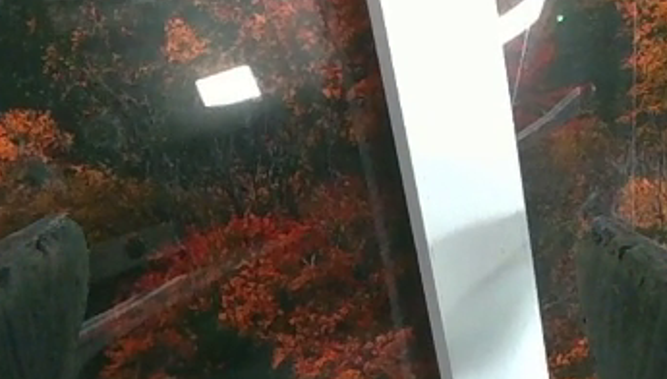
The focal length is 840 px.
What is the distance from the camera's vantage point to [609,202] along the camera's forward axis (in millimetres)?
187

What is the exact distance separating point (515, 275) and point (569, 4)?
5.8cm

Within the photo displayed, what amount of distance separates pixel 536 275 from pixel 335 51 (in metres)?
0.071

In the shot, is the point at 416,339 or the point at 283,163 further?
the point at 416,339

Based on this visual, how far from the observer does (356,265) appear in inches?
6.79

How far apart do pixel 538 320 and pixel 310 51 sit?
0.081 meters

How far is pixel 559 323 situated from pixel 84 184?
0.365ft

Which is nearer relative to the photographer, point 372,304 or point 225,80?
point 225,80

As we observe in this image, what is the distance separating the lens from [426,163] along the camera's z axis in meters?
0.164

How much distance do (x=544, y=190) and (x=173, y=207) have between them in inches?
3.11

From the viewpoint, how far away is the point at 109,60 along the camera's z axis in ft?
0.473

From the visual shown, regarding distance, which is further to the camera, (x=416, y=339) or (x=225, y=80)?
(x=416, y=339)

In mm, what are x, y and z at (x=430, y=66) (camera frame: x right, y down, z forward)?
(19, -24, 160)

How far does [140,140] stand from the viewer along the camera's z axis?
15.0cm

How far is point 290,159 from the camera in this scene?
0.526 feet

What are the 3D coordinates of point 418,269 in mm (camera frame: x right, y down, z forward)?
(18, 17, 177)

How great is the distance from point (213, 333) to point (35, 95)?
0.058 m

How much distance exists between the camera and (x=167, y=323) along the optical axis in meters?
0.164

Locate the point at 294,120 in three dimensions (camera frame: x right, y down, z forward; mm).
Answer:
(-7, -13, 158)

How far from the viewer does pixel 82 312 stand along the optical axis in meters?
0.149

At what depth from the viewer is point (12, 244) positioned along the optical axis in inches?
4.93
